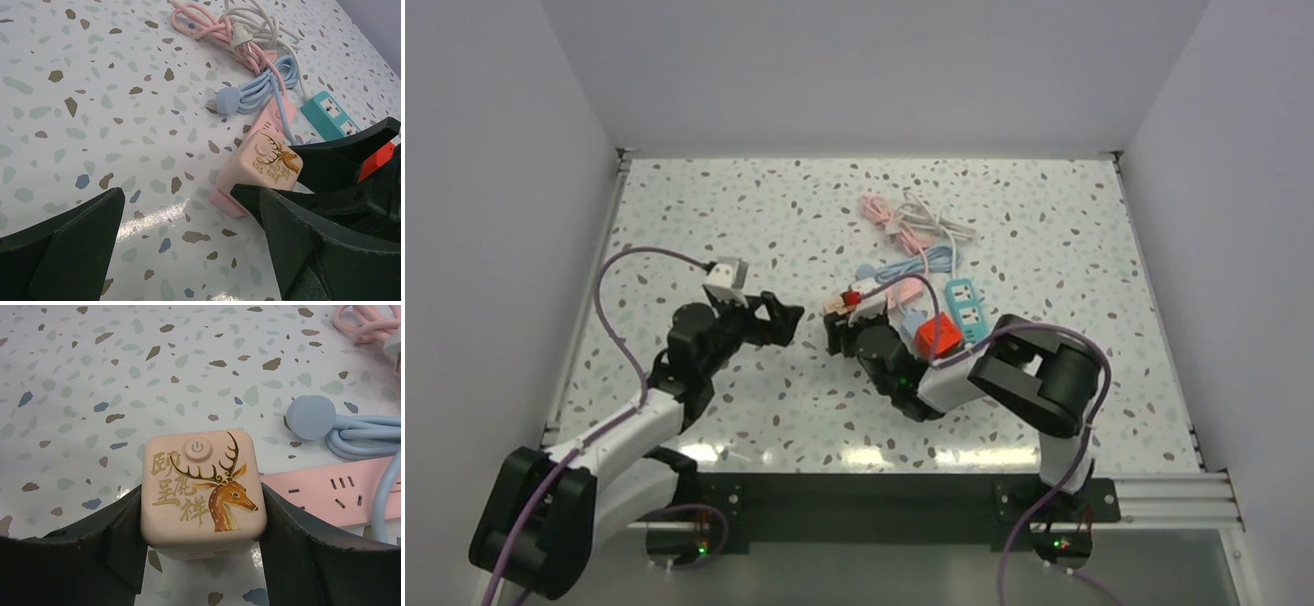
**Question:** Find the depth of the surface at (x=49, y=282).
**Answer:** 7.6 centimetres

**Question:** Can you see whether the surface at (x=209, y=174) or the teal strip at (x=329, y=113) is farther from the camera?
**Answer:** The teal strip at (x=329, y=113)

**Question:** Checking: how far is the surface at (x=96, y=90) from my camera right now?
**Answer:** 29.4 centimetres

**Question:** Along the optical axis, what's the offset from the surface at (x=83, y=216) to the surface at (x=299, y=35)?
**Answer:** 43.8 centimetres

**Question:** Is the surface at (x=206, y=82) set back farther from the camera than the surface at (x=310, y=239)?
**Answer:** Yep

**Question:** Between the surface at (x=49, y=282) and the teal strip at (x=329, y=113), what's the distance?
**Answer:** 41.4 centimetres

